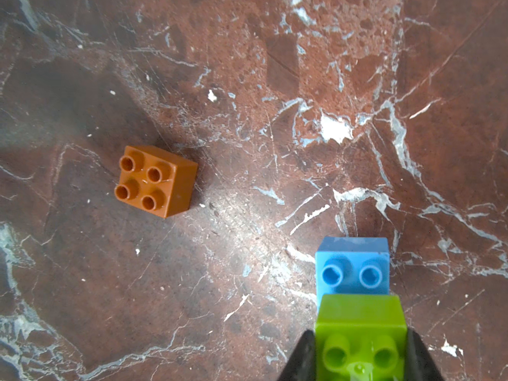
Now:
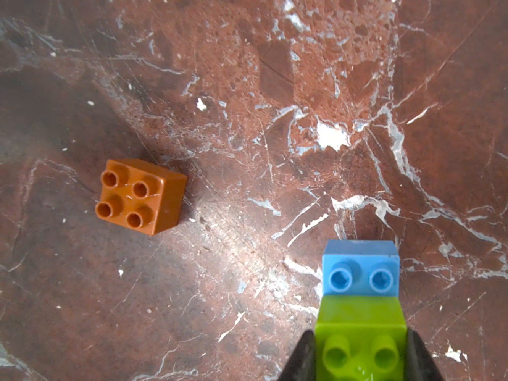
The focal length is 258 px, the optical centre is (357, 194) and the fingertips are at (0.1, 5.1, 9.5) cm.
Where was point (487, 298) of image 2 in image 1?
[485, 295]
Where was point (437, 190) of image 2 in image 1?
[437, 186]
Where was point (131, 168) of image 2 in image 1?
[146, 154]
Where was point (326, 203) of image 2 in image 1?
[328, 194]
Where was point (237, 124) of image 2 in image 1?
[245, 115]
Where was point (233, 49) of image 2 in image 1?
[242, 43]
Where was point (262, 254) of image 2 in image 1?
[266, 240]
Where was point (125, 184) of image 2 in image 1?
[141, 169]
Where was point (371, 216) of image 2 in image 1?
[371, 208]
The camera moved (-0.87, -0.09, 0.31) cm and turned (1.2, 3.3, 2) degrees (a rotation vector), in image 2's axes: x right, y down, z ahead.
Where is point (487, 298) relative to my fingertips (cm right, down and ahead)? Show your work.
Same point in image 1: (485, 295)
Lens distortion: small
Corrected for the turn = (485, 295) rotated by (-1.2, -3.3, -2) degrees = (471, 294)
Disparity in x = 471 − 487 = -16 px
Pixels from centre = 471 − 357 = 114 px
Depth = (focal length × move right − pixels from centre × move ahead) / disparity = (258 × (-0.87) − 114 × 0.31) / (-16) = (-224.46 − 35.34) / (-16) = -259.8 / (-16) = 16.2 cm
Right of the camera ≈ 8.2 cm
Down from the camera ≈ 6.1 cm
Offset = (right, down, depth) − fingertips = (8.2, 6.1, 16.2) − (0.1, 5.1, 9.5) = (8.1, 1.0, 6.7) cm
Between the fingers? no
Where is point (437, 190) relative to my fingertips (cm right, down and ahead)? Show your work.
Same point in image 1: (437, 186)
Lens distortion: small
Corrected for the turn = (437, 186) rotated by (-1.2, -3.3, -2) degrees = (421, 189)
Disparity in x = 421 − 437 = -16 px
Pixels from centre = 421 − 357 = 64 px
Depth = (focal length × move right − pixels from centre × move ahead) / disparity = (258 × (-0.87) − 64 × 0.31) / (-16) = (-224.46 − 19.84) / (-16) = -244.3 / (-16) = 15.3 cm
Right of the camera = (x − centre x) × depth / focal length = (437 − 357) × 15.3 / 258 = 4.7 cm
Down from the camera = (y − centre y) × depth / focal length = (190 − 194) × 15.3 / 258 = -0.2 cm
Offset = (right, down, depth) − fingertips = (4.7, -0.2, 15.3) − (0.1, 5.1, 9.5) = (4.6, -5.3, 5.8) cm
Between the fingers? no
